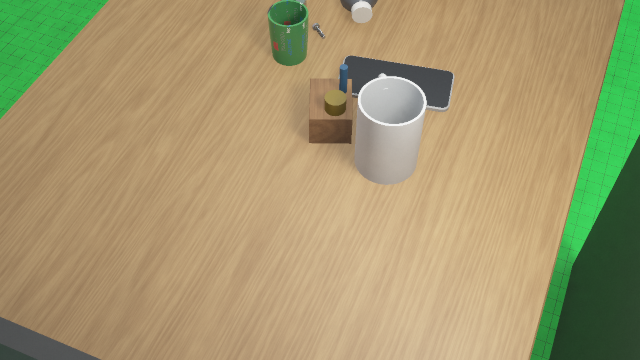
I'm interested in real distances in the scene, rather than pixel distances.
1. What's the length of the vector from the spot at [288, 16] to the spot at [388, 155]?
29.2 centimeters
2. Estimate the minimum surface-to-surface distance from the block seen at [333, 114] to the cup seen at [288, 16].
7.4 centimeters
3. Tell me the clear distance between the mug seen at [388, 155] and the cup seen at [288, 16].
14.2 centimeters
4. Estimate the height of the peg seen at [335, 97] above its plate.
2.0 centimeters
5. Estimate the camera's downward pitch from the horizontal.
52 degrees
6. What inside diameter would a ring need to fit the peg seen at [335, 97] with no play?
2.8 centimeters
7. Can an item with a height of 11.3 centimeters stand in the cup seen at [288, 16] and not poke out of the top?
no
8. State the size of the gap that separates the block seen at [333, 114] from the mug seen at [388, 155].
1.1 centimeters
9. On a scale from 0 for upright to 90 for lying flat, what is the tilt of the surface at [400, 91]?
0 degrees
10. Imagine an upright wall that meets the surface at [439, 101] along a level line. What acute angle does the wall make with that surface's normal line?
0 degrees
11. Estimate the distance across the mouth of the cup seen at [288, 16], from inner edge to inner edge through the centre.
5.0 centimeters
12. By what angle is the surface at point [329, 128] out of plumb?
0 degrees
